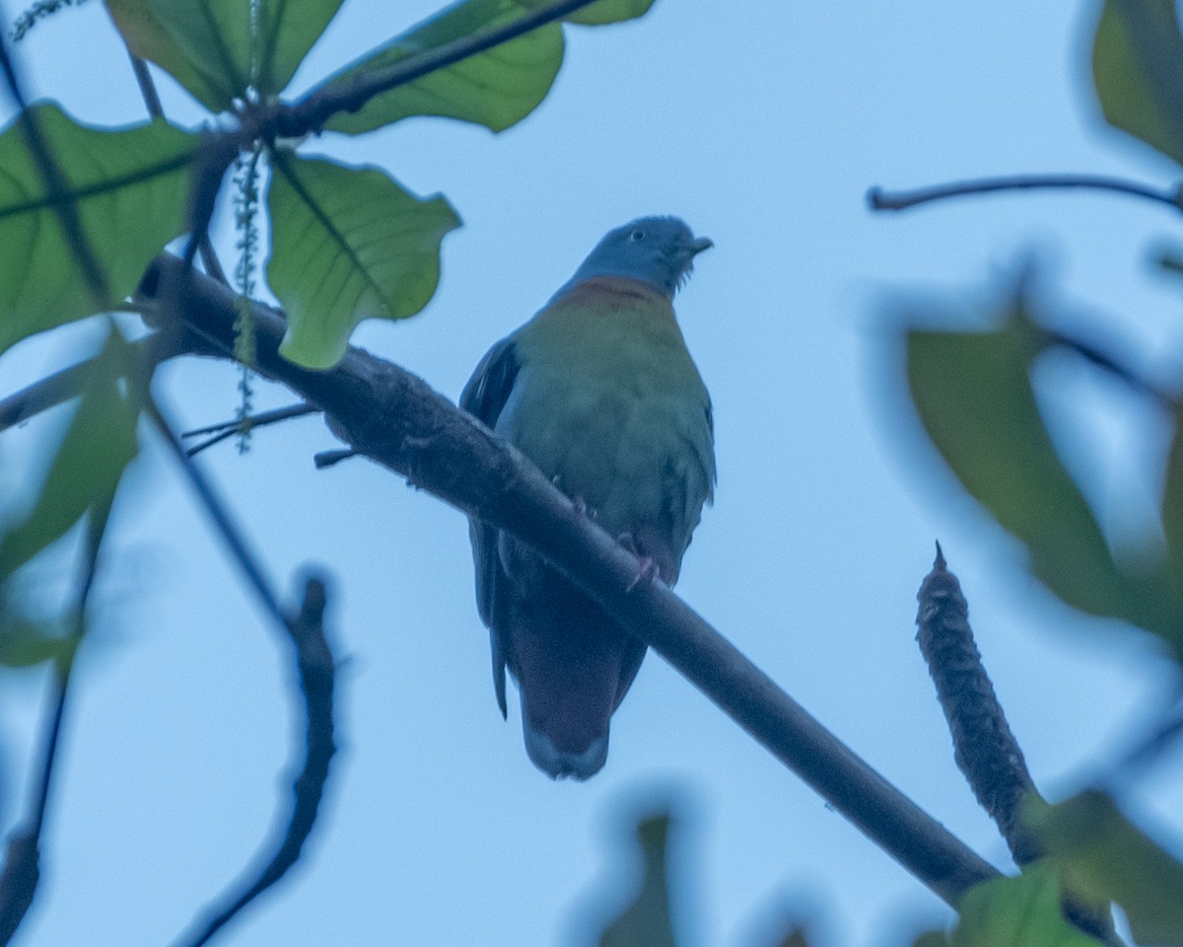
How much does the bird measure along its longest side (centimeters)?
34 cm
